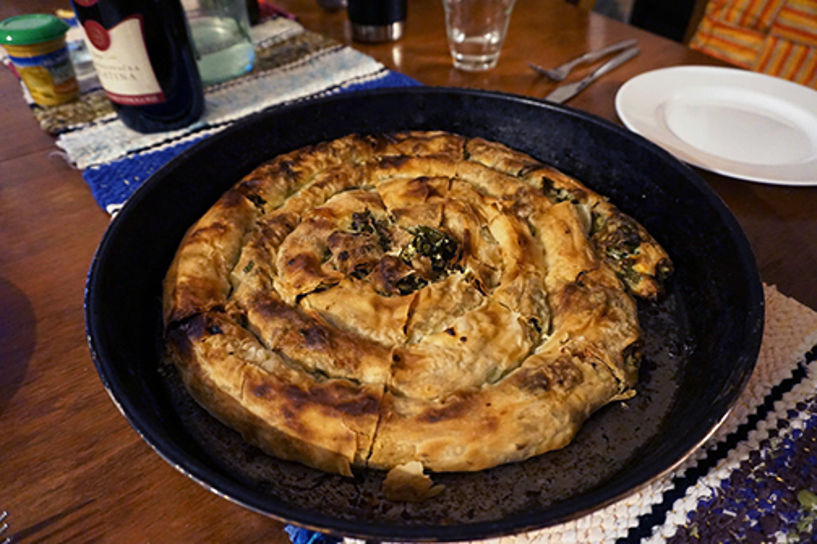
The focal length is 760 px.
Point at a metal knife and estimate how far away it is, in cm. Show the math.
Pixel: (590, 78)
Opposite edges: (548, 101), (639, 49)
Span in pixels = √((639 - 548)² + (101 - 49)²) = 105 px
Physical span ≈ 9.9 cm
Distance from the camera = focal length · physical span / span in pixels = 760 · 9.9 / 105 = 71.7 cm
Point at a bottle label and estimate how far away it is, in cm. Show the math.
Pixel: (124, 62)
Opposite edges: (93, 20), (146, 104)
Span in pixels = √((146 - 93)² + (104 - 20)²) = 99 px
Physical span ≈ 8.1 cm
Distance from the camera = focal length · physical span / span in pixels = 760 · 8.1 / 99 = 62.2 cm
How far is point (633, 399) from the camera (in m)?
0.459
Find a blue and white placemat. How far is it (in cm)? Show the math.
Pixel: (224, 106)
Opposite edges: (68, 161), (370, 57)
Span in pixels = √((370 - 68)² + (161 - 57)²) = 319 px
Physical span ≈ 30.8 cm
Distance from the camera = focal length · physical span / span in pixels = 760 · 30.8 / 319 = 73.4 cm
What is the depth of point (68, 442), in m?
0.458
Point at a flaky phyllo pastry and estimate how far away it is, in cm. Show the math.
Pixel: (407, 303)
Opposite edges: (164, 313), (655, 293)
Span in pixels = √((655 - 164)² + (313 - 293)²) = 491 px
Physical span ≈ 30.7 cm
Distance from the camera = focal length · physical span / span in pixels = 760 · 30.7 / 491 = 47.5 cm
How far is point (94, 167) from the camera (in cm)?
64.1
